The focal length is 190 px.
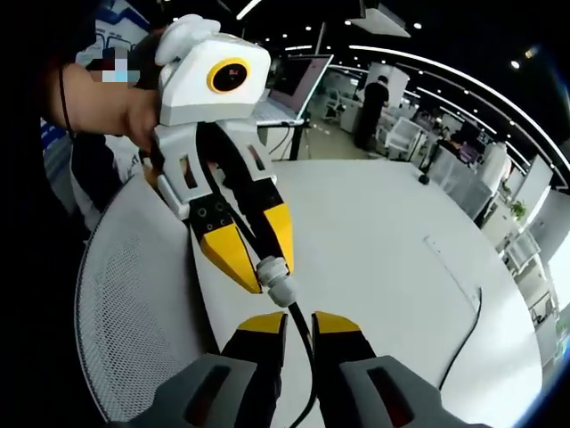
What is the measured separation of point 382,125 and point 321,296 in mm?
3224

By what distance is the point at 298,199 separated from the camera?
0.479 m

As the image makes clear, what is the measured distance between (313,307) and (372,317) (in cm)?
11.1

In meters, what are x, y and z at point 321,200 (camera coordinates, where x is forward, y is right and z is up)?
(0.494, 0.074, 0.056)

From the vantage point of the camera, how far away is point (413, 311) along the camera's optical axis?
29.5 cm

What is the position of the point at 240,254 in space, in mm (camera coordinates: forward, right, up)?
(112, -33, -20)

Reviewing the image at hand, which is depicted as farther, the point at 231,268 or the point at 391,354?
the point at 391,354

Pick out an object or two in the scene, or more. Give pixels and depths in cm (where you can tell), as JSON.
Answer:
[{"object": "gland", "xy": [273, 270], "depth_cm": 11.4}, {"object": "thin black cable", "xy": [299, 323]}]

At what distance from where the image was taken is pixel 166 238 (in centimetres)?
27.9

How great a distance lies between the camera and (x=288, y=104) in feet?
1.790

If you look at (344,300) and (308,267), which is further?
(308,267)

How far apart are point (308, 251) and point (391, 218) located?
0.301 meters

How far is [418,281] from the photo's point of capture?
352mm

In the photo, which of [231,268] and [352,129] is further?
[352,129]

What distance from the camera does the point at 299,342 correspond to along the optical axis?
23.8cm

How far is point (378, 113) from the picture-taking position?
103.18 inches

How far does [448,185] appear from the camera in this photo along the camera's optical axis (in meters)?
0.846

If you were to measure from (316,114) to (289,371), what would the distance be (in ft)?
16.454
